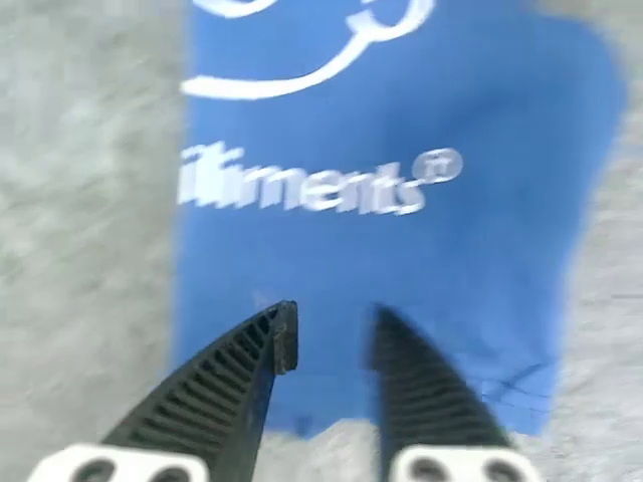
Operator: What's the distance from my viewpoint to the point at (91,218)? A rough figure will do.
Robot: 17cm.
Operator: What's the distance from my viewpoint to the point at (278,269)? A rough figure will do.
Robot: 19cm.
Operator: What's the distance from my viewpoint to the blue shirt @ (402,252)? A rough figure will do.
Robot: 19cm.
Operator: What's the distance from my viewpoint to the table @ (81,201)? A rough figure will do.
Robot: 17cm.
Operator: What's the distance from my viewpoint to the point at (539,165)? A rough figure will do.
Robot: 18cm.
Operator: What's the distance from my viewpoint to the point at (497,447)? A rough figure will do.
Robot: 8cm.
